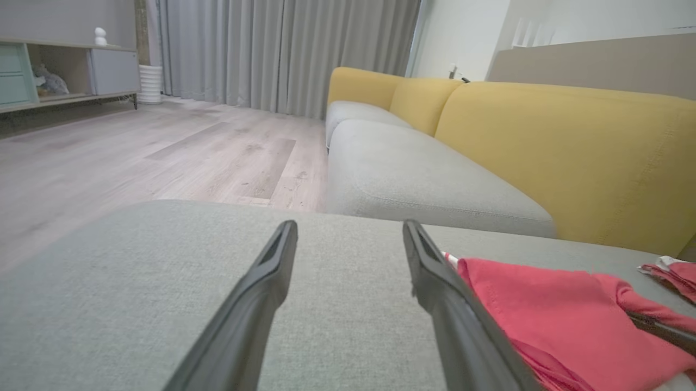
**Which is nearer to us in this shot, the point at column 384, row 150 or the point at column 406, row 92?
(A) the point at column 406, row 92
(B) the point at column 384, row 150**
(B) the point at column 384, row 150

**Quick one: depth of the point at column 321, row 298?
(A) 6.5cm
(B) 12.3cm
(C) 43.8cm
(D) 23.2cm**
(D) 23.2cm

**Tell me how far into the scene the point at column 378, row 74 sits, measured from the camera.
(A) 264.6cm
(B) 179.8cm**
(A) 264.6cm

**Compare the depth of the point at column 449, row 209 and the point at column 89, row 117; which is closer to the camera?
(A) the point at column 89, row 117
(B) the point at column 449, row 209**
(B) the point at column 449, row 209

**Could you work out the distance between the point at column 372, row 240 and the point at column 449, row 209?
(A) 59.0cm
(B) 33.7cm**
(B) 33.7cm

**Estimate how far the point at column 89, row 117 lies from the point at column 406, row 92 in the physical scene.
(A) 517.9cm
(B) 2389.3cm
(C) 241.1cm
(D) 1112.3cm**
(C) 241.1cm

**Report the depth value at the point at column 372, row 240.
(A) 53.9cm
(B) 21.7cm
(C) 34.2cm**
(C) 34.2cm

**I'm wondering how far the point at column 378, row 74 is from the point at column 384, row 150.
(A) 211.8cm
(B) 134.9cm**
(A) 211.8cm

